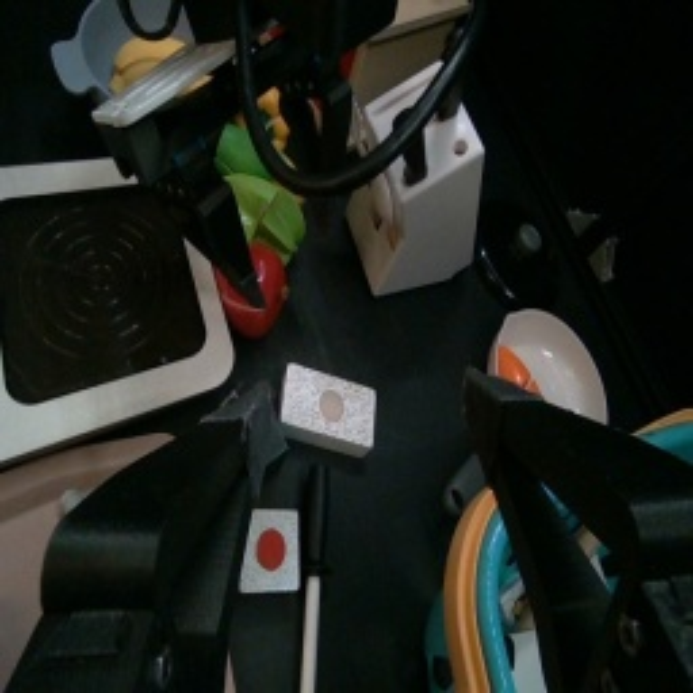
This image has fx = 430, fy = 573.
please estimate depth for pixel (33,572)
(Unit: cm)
Close to 26.3 cm.

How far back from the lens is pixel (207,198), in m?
I'd estimate 0.208 m.

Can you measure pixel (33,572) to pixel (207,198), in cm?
21.2 cm or so.

